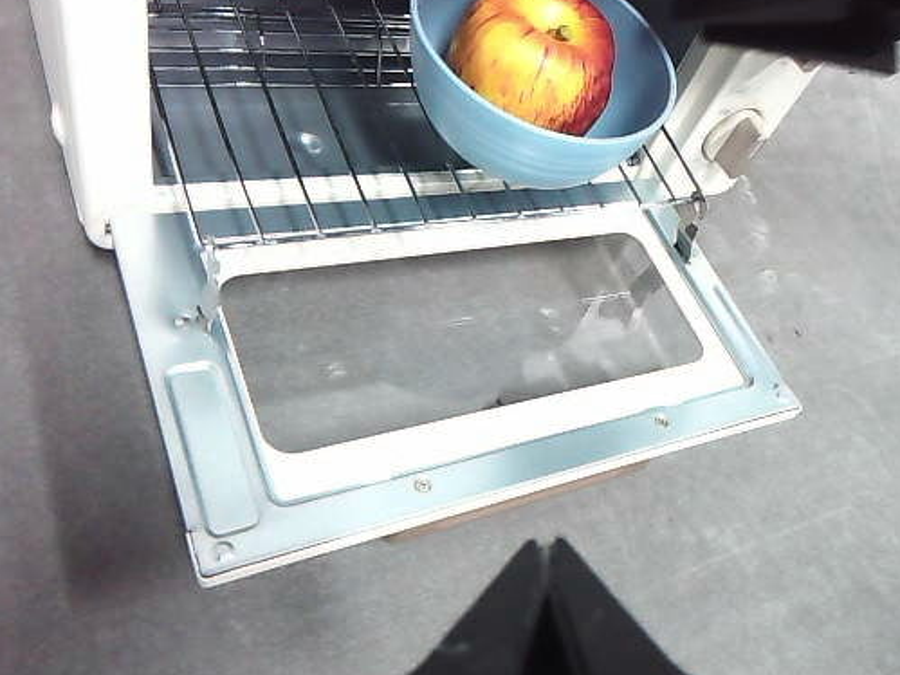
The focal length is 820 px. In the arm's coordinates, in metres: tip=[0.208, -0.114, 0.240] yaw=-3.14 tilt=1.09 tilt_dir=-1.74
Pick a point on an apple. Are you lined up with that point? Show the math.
Apple: at (534, 53)
Spot straight below the gripper: below the image
Error right in the image ≈ 0.012 m
Error up in the image ≈ 0.254 m
Image right, in the arm's axes = (cos(yaw), sin(yaw)) = (cos(-3.14), sin(-3.14)) = (-1.000, -0.002)
Image up, in the arm's axes = (-sin(yaw), cos(yaw)) = (0.002, -1.000)
Move = error right · image right + error up · image up = 0.012 · (-1.000, -0.002) + 0.254 · (0.002, -1.000) = (-0.011, -0.254) m
New position = tip + move = (0.208, -0.114) + (-0.011, -0.254) = (0.197, -0.368) m
Length of the move = √((-0.011)² + (-0.254)²) = 0.254 m
Lined up (within 0.02 m)? 0.254 ≥ 0.02, so no
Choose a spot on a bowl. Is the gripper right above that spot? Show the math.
Bowl: at (543, 150)
Spot straight below the gripper: below the image
Error right in the image ≈ 0.022 m
Error up in the image ≈ 0.218 m
Image right, in the arm's axes = (cos(yaw), sin(yaw)) = (cos(-3.14), sin(-3.14)) = (-1.000, -0.002)
Image up, in the arm's axes = (-sin(yaw), cos(yaw)) = (0.002, -1.000)
Move = error right · image right + error up · image up = 0.022 · (-1.000, -0.002) + 0.218 · (0.002, -1.000) = (-0.022, -0.218) m
New position = tip + move = (0.208, -0.114) + (-0.022, -0.218) = (0.186, -0.332) m
Length of the move = √((-0.022)² + (-0.218)²) = 0.219 m
Lined up (within 0.02 m)? 0.219 ≥ 0.02, so no
